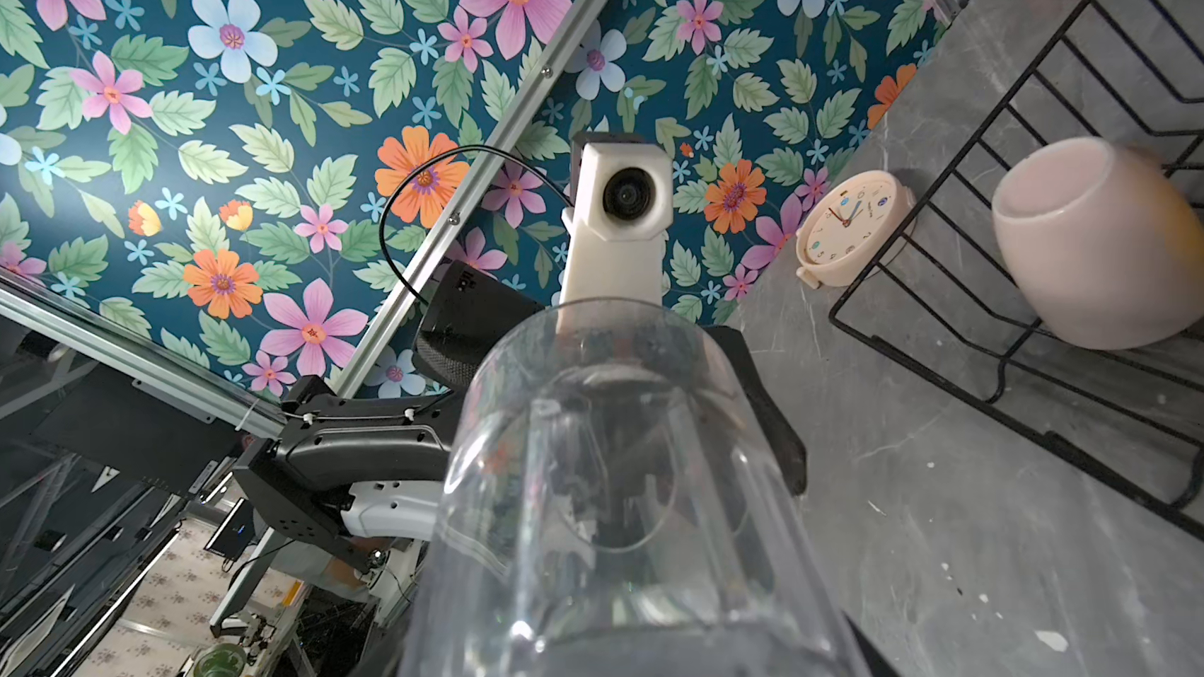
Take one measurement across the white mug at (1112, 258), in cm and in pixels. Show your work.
Actual size ≈ 12.1 cm
Edges: (1039, 149), (1165, 338)
Size in pixels = √((1165 - 1039)² + (338 - 149)²) = 227 px
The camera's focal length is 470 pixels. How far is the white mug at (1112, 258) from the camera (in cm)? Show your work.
Distance = focal length · actual size / size in pixels = 470 · 12.1 / 227 = 25.1 cm
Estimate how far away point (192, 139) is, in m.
0.574
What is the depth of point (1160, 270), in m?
0.248
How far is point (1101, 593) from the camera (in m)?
0.257
